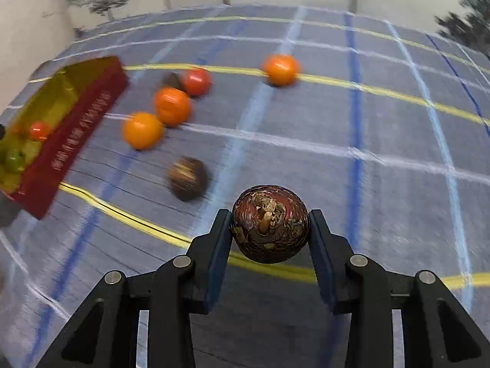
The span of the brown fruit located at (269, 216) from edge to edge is 0.036 metres.
